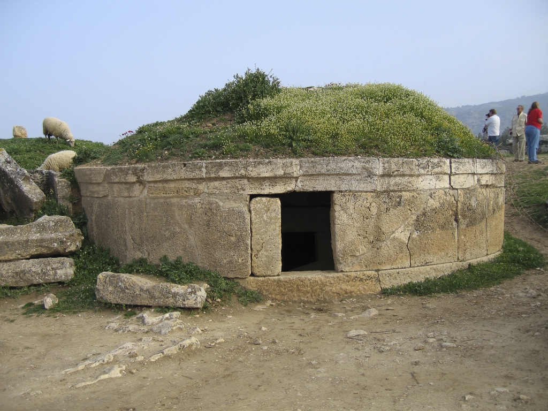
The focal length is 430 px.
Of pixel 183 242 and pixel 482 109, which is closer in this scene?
pixel 183 242

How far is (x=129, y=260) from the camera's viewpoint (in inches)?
244

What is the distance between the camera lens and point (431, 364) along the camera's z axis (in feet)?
12.6

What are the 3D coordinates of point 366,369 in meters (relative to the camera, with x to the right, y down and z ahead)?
(0.81, 1.45, 3.82)

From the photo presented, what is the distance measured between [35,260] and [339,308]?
430cm

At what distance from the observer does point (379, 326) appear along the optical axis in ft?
16.1

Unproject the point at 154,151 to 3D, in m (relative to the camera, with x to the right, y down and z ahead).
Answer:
(-1.76, -0.80, 6.42)

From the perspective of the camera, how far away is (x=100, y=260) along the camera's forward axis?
6.50m

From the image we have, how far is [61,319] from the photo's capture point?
528 centimetres

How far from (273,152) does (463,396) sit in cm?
374

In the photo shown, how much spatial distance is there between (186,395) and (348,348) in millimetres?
1672

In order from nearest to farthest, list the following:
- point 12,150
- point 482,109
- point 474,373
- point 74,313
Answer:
point 474,373 < point 74,313 < point 12,150 < point 482,109

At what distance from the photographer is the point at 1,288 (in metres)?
6.01

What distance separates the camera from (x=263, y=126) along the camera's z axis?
253 inches

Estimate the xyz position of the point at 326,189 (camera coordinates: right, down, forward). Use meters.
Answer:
(0.69, -0.22, 5.74)

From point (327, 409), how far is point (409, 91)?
6.54 meters

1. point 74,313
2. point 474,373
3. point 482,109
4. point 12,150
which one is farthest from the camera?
point 482,109

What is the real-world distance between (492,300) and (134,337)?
4452mm

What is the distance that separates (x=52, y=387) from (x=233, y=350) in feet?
5.33

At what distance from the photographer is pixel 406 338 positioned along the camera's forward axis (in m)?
4.47

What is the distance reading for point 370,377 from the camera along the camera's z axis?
3676 mm

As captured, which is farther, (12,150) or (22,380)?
(12,150)

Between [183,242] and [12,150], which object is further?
[12,150]
